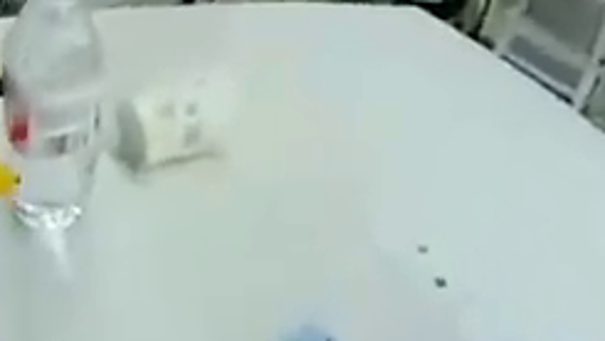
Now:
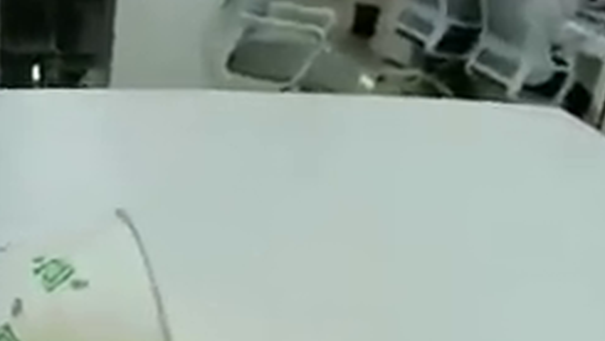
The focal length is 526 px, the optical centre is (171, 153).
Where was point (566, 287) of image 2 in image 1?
[402, 112]
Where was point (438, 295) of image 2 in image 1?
[330, 111]
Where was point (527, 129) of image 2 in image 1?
[390, 25]
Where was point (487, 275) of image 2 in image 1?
[356, 104]
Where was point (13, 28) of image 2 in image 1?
out of view
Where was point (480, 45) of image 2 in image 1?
out of view
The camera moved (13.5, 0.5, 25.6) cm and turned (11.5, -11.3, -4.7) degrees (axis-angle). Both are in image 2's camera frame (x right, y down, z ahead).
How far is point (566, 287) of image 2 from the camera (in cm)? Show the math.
Same point in image 1: (402, 112)
Lens distortion: too large to triangulate
Depth ~ 24.4 cm
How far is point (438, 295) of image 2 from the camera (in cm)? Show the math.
Same point in image 1: (330, 111)
Lens distortion: too large to triangulate
Depth ~ 23.6 cm
